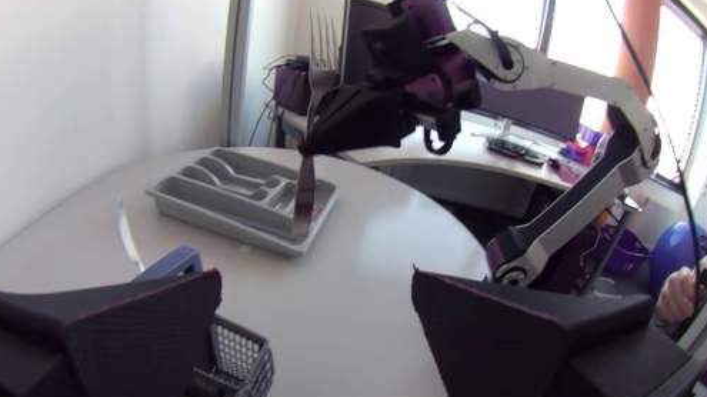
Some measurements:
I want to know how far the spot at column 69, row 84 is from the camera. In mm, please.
492
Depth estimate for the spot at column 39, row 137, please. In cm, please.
43.9
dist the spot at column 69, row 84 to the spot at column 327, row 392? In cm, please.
80.7
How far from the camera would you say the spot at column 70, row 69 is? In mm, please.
480
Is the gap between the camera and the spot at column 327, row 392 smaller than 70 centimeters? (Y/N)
Y
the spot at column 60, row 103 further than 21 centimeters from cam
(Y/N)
Y
